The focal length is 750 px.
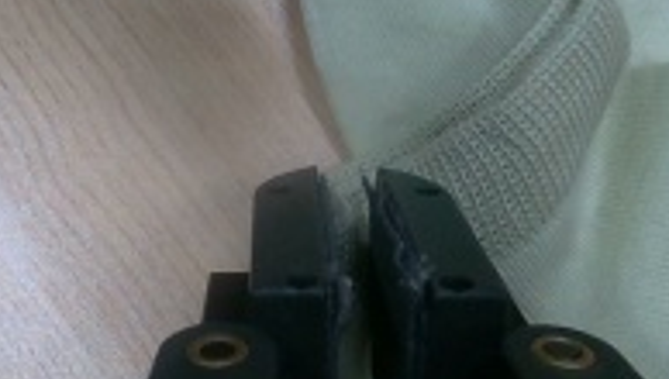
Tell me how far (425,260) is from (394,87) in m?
0.033

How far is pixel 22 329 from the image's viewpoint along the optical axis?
4.16 inches

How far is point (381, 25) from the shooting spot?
104 millimetres

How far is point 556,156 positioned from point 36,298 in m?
0.075

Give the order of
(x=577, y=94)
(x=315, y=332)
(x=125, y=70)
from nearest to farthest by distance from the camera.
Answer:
(x=315, y=332) < (x=577, y=94) < (x=125, y=70)

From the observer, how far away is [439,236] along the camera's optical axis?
8.1 cm

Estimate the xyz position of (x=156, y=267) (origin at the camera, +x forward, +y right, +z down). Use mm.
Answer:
(110, -27, 12)

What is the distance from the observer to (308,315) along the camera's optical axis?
7.3 centimetres

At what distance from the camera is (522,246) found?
0.308ft

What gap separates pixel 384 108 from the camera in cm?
10.1

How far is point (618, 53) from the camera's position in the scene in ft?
0.323

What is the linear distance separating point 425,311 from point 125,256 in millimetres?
55

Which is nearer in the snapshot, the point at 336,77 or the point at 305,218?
the point at 305,218

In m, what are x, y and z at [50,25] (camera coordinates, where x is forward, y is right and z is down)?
(0.120, -0.047, -0.027)

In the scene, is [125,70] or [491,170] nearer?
[491,170]

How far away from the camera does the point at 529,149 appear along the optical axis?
9.2 centimetres

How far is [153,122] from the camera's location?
0.117 m

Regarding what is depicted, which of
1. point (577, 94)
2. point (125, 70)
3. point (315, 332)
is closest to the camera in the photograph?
point (315, 332)

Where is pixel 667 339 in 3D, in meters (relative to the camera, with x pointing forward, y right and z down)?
(0.093, 0.040, 0.018)

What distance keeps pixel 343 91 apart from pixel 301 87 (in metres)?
0.015

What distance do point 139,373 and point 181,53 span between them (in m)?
0.051

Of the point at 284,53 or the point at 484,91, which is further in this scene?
the point at 284,53

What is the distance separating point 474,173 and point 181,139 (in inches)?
1.87
